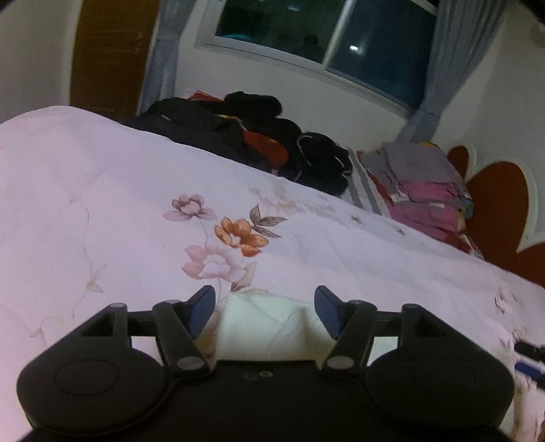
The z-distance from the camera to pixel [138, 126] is 82.9 centimeters.
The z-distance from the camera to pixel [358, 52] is 136.5 centimeters.
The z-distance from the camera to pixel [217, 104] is 115.6 centimeters.
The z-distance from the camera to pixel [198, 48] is 138.2 centimeters.
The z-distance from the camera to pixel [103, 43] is 126.2 centimeters.
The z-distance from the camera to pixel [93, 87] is 148.5 centimeters.
